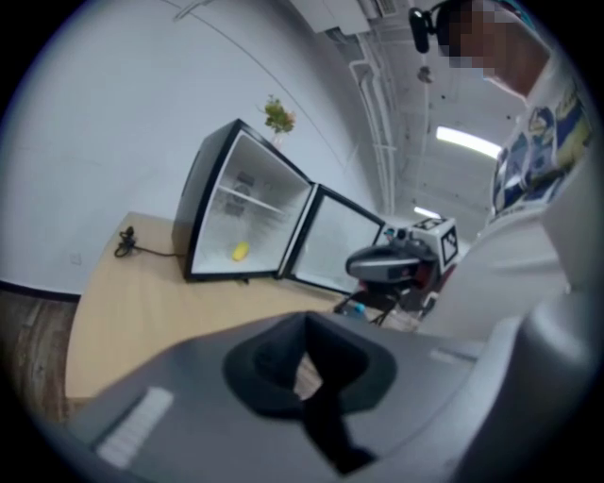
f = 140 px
Input: distance from camera to the spot near 240,250?
Output: About 0.54 m.
Input: nearer the camera? pixel 271,249 or pixel 231,205
Output: Pixel 231,205.
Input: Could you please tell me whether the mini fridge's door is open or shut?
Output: Wide open
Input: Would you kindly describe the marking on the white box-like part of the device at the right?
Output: It has a black square marking on a white background.
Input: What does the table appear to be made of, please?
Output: The table seems to be made of light-coloured wood or a wood-look laminate.
